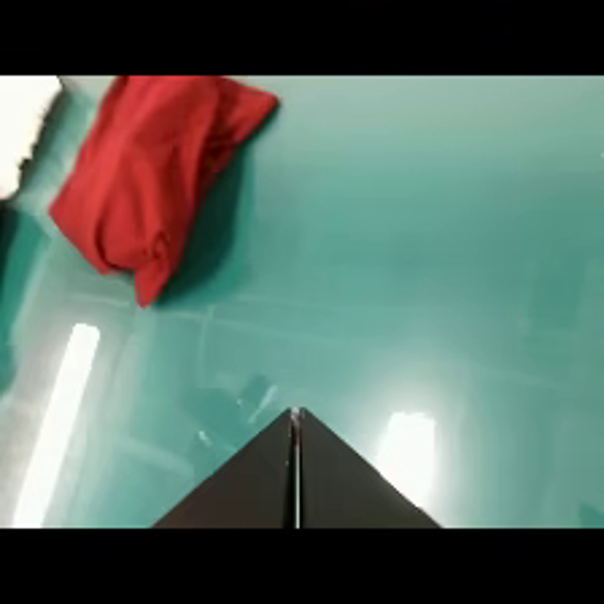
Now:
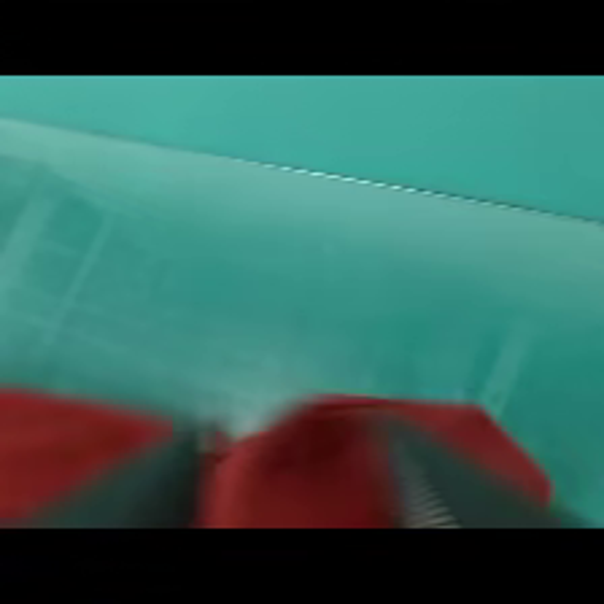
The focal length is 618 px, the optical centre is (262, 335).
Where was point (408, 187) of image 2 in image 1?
out of view
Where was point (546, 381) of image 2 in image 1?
out of view
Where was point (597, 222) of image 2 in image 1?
out of view
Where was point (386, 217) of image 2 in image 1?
out of view
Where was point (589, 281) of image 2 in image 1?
out of view
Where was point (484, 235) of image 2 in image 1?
out of view
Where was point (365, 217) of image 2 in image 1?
out of view
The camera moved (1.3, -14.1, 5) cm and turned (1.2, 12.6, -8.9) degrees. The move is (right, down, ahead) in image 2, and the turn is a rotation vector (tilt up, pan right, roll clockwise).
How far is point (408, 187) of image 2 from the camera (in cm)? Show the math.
Match in image 1: out of view, so can't triangulate
Estimated depth ≈ 53.7 cm
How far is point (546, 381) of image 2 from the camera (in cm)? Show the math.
Match in image 1: out of view, so can't triangulate
Estimated depth ≈ 45.1 cm
